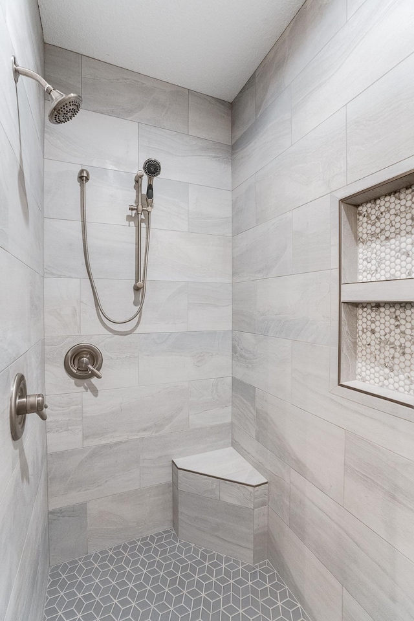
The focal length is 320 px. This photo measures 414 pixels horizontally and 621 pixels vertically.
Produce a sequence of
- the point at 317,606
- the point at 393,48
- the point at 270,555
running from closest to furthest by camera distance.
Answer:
1. the point at 393,48
2. the point at 317,606
3. the point at 270,555

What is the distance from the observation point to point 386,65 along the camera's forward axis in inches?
38.8

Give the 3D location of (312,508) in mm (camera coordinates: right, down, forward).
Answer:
(423, 791, 1288)

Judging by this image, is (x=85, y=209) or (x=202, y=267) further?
(x=202, y=267)

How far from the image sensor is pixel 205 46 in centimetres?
158

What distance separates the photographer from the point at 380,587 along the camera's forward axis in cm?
100

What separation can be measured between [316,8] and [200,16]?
0.49m

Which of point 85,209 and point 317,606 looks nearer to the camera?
point 317,606

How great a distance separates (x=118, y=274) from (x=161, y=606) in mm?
1487

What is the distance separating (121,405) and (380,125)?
1626 millimetres

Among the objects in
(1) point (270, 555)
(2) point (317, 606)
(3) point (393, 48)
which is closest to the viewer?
(3) point (393, 48)

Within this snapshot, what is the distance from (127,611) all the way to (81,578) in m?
0.31

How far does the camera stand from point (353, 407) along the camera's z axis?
1.11m

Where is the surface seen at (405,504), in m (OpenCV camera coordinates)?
(0.58, 0.56, 0.93)

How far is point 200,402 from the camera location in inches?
74.7

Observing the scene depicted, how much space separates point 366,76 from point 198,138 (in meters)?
1.03

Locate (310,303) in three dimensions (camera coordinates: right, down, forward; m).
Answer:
(0.43, -0.03, 1.32)

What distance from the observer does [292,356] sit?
143 centimetres

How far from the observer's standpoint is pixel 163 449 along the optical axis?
180 centimetres

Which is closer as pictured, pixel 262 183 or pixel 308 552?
pixel 308 552

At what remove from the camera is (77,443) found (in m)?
1.62

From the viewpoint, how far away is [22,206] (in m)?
1.00

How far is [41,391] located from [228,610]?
3.93 ft
